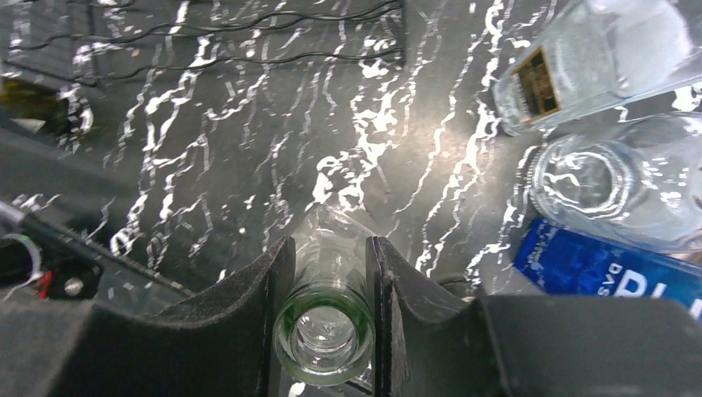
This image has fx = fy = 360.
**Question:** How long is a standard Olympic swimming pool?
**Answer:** A standard Olympic swimming pool is 50 metres long.

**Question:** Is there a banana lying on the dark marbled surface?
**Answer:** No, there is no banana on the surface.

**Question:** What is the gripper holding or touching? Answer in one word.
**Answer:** Bottle

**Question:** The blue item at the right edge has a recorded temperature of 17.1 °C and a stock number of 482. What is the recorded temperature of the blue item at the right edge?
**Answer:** 17.1 °C

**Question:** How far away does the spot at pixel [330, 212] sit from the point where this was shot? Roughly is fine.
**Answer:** It's 388 mm away.

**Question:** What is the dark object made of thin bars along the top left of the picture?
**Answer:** A black wire rack

